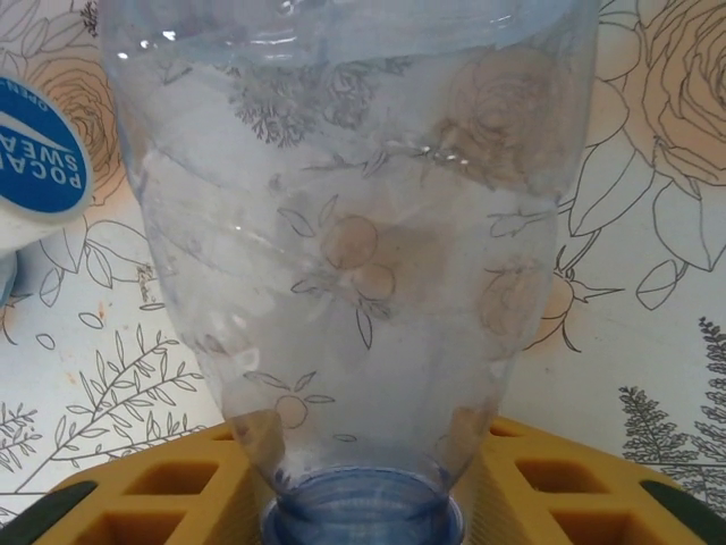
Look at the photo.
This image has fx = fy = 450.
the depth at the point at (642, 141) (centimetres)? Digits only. 8.5
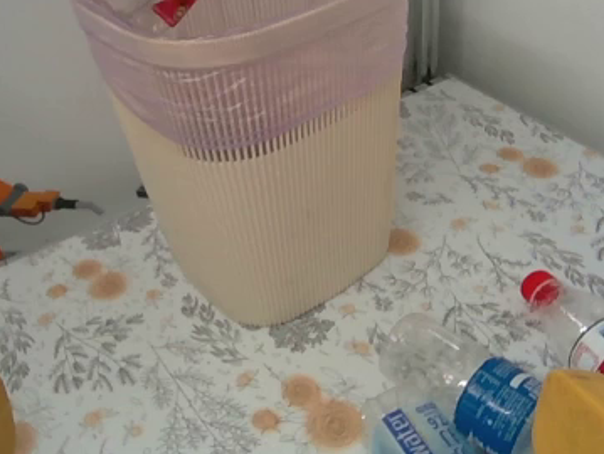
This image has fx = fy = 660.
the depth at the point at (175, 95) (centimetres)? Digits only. 45.9
